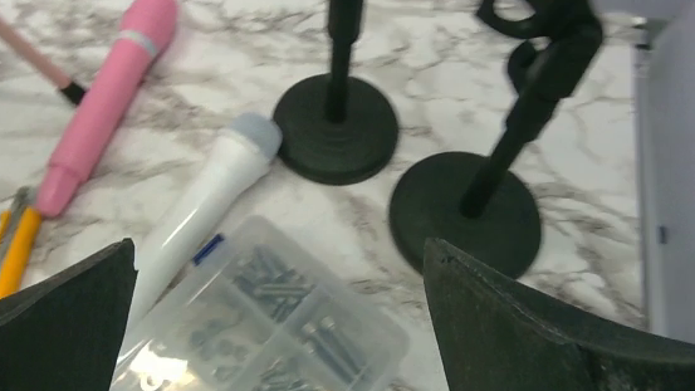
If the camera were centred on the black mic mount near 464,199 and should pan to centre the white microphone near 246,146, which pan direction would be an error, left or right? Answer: right
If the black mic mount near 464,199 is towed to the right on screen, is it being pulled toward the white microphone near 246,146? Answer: no
